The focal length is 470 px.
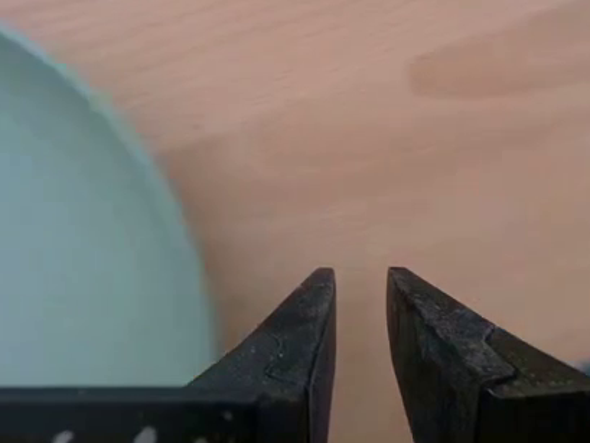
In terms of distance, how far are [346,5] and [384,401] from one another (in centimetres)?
11.6

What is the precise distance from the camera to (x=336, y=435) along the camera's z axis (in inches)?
4.64

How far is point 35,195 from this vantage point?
13.5 centimetres

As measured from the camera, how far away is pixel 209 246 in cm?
12.9

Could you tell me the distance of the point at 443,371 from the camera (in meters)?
0.07

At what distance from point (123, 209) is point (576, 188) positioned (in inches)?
5.15

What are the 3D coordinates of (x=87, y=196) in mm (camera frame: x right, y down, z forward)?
(-58, -7, 134)

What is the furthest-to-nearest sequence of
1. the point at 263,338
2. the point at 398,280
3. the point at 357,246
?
the point at 357,246 → the point at 398,280 → the point at 263,338

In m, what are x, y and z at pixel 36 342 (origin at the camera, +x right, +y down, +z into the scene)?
(-0.068, 0.032, 0.128)

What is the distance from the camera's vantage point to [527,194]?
13.0cm

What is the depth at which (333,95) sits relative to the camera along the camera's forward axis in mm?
137

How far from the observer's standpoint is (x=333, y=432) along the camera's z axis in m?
0.12

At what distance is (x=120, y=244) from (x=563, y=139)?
0.13m

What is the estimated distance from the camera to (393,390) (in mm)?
119

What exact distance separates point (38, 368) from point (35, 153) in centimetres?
5.9

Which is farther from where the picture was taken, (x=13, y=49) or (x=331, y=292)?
(x=13, y=49)

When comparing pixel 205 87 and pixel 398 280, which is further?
pixel 205 87

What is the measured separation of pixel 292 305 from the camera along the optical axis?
84 mm

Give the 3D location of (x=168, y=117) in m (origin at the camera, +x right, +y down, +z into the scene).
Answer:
(-0.036, -0.030, 0.135)

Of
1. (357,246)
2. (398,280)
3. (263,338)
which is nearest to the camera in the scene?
(263,338)

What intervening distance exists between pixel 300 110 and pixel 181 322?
0.07 m

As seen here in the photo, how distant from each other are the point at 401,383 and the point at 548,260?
0.210ft

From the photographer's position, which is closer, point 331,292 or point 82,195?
point 331,292
